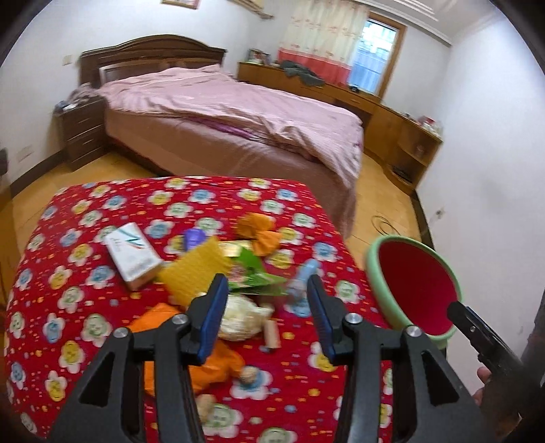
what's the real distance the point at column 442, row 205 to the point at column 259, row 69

3.16 meters

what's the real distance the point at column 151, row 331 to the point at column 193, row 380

0.12 meters

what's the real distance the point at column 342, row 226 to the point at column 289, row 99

1.41 meters

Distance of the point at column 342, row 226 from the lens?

0.86 meters

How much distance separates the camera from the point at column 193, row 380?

0.14 meters

